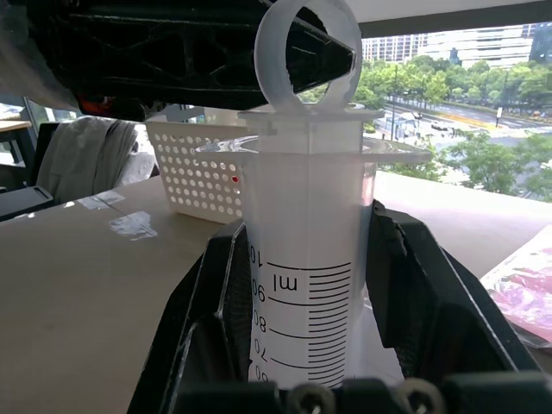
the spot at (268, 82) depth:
77 mm
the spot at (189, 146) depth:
410 mm
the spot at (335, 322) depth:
91 mm
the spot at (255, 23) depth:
80 mm
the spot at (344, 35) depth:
82 mm
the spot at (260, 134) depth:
81 mm
